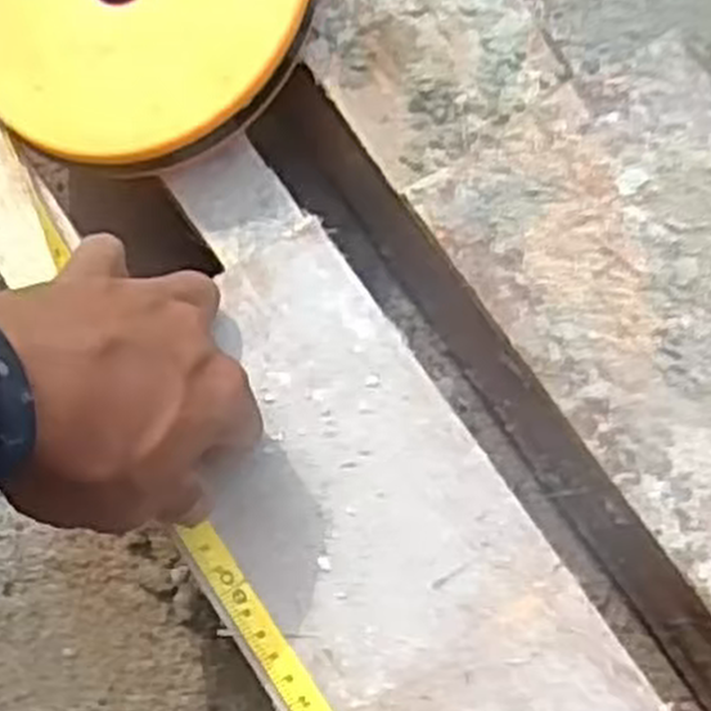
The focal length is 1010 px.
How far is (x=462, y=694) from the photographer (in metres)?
0.372

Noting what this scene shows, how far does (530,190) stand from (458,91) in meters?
0.050

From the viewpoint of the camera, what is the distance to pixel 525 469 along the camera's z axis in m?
0.459

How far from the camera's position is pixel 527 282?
403 millimetres

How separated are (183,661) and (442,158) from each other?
0.780 feet

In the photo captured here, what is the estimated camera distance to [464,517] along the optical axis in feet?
1.275

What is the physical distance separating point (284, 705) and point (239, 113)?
0.228 metres

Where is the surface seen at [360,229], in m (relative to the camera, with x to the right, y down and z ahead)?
(0.000, -0.054, 0.485)

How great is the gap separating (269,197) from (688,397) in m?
0.180

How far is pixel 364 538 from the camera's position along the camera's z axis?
386 millimetres

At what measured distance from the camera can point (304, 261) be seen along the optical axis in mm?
411

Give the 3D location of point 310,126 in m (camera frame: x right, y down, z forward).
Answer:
(-0.023, -0.099, 0.484)

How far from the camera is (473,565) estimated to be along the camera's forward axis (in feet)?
1.258

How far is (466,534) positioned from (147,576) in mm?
150

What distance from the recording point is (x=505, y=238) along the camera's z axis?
40.7 cm

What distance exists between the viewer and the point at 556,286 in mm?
403

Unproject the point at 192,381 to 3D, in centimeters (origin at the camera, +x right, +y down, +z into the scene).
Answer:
(-5.2, 0.8, 32.0)

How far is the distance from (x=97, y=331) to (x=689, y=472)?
221 millimetres
